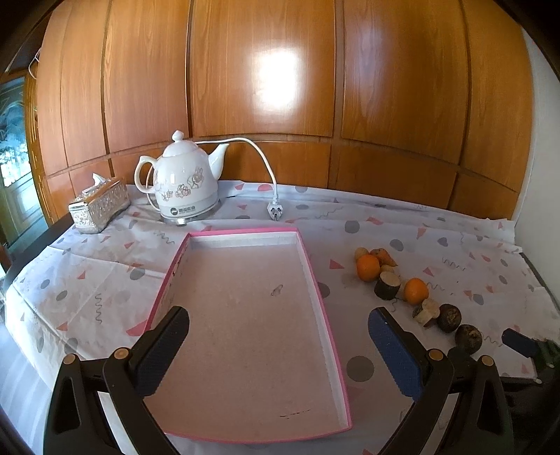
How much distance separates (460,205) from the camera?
47.9 cm

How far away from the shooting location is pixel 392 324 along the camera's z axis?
0.08 metres

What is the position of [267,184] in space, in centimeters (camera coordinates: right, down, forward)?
(-2.5, -14.7, 51.6)

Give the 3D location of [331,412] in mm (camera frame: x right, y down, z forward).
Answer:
(47, 149, 142)

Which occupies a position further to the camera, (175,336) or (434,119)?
(434,119)

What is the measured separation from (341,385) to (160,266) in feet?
1.00

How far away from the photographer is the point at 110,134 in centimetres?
50.2

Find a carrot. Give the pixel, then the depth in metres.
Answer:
[384, 256], 0.294 metres

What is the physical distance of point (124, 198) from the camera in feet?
1.65

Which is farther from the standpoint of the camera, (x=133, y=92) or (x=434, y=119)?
(x=133, y=92)

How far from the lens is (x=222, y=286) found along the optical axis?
0.909 feet

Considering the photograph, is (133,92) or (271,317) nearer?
(271,317)

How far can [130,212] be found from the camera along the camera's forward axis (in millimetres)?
493

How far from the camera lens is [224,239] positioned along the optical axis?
1.140 ft

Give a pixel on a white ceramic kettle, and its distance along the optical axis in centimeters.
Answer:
(185,185), 39.2 centimeters

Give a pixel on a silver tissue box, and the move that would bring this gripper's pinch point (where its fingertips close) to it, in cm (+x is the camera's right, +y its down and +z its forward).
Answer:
(98, 207), offset (-46.0, -12.9, 27.4)

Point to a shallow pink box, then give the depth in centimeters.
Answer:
(262,327), 22.7 centimeters

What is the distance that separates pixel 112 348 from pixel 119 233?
0.32 m

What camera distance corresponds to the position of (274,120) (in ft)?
1.51

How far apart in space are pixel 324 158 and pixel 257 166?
17.2 centimetres

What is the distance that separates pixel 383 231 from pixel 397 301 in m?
0.18
